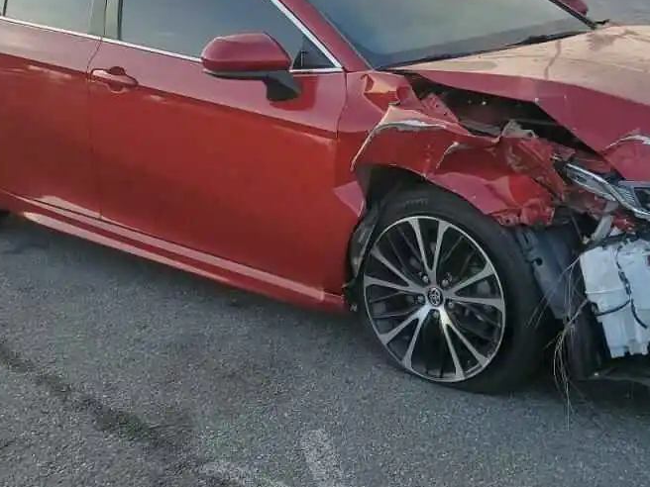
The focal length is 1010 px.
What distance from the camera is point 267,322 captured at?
13.8ft

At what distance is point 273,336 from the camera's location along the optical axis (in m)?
4.05

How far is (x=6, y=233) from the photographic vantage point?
541 cm

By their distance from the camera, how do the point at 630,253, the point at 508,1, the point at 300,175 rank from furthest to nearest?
the point at 508,1, the point at 300,175, the point at 630,253

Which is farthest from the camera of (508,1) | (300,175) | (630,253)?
(508,1)

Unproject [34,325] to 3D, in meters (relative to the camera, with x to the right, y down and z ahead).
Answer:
(-1.17, 0.32, 4.24)

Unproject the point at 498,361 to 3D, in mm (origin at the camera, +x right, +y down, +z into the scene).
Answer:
(571, 387, 3326)

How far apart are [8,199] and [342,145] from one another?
2163mm

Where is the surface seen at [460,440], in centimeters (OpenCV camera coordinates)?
(42, 61, 319)

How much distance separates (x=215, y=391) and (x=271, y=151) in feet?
2.86

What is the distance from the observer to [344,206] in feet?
11.8

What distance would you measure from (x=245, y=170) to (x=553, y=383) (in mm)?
1362

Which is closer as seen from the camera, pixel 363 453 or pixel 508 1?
pixel 363 453

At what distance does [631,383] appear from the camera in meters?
3.31

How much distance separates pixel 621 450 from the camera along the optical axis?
3.09 m

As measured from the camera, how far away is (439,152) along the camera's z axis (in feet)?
10.7

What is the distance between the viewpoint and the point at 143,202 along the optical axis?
426 cm

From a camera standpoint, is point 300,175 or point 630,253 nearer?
point 630,253

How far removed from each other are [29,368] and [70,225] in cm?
97

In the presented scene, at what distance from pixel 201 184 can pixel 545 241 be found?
1449 mm

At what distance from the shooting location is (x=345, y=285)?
145 inches

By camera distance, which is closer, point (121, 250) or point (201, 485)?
point (201, 485)

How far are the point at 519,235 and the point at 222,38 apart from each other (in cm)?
130
